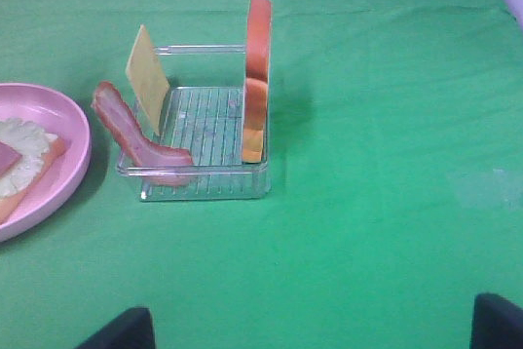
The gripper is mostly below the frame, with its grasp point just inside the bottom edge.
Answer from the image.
From the hand camera's perspective, the bacon seen at (112, 108) is offset from the gripper centerline by 0.4 centimeters up.
With respect to the gripper tips, the lateral displacement of the bacon seen at (112, 108) is 15.6 centimeters to the left.
The bacon seen at (112, 108) lies ahead of the gripper tips, along the gripper axis, by 31.5 centimeters.
